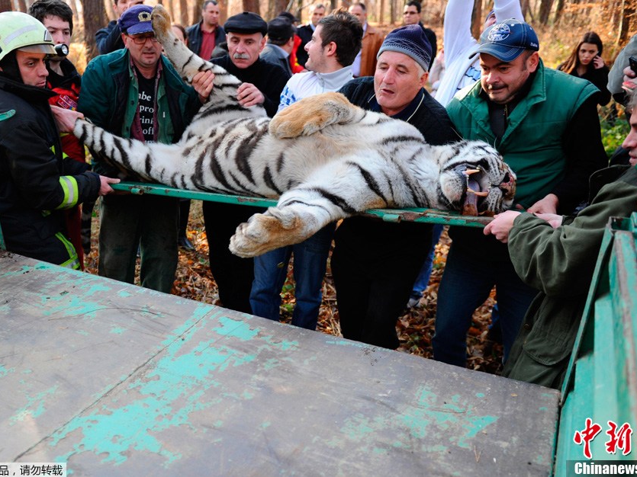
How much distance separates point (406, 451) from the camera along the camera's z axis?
1.60 m

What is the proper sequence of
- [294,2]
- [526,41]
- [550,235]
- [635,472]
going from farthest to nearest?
[294,2] > [526,41] > [550,235] > [635,472]

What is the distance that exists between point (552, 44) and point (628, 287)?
13807 millimetres

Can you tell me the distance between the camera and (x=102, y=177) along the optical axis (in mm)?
3233

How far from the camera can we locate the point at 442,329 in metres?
2.98

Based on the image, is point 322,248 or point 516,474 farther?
point 322,248

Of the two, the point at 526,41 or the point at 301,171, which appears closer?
the point at 526,41

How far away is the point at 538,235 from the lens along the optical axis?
200cm

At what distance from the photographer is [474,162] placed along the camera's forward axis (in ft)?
8.94

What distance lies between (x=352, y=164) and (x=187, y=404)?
1.72 metres

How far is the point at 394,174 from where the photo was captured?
302 cm

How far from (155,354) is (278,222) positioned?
83 centimetres

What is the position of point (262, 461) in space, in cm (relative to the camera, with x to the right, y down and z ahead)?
(-17, 67, 155)

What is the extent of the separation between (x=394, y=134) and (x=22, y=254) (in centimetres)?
223

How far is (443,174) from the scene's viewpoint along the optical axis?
2.89 meters

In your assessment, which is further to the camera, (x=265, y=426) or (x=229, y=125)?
(x=229, y=125)

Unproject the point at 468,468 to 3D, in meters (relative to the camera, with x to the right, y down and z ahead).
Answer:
(0.45, 0.69, 1.54)

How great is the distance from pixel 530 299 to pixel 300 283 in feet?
4.53

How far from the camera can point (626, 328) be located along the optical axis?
107 cm

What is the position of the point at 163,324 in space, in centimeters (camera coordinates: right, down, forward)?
(-66, 37, 220)

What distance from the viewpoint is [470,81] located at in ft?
13.3

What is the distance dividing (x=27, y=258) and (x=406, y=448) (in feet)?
7.26

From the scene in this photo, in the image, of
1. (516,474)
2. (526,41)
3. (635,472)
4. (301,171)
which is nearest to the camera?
(635,472)
